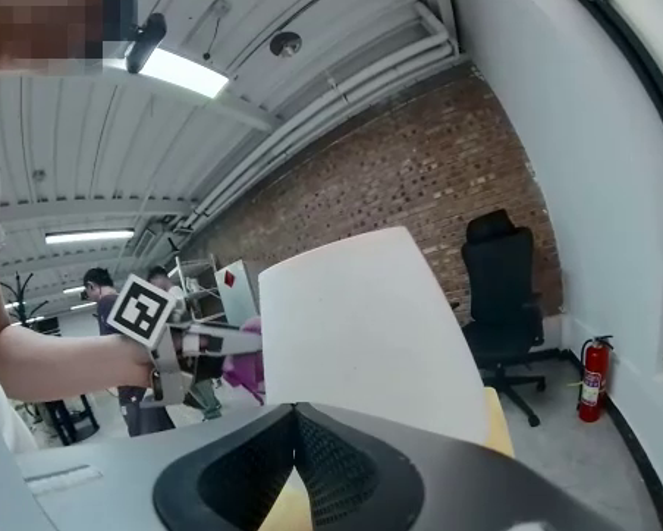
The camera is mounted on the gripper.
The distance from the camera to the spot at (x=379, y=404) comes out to 0.1 m.
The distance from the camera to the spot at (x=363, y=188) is 2.1 m.
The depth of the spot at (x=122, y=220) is 2.5 m.
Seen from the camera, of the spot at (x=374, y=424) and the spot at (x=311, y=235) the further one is the spot at (x=311, y=235).
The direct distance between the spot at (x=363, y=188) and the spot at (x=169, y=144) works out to 2.0 m.
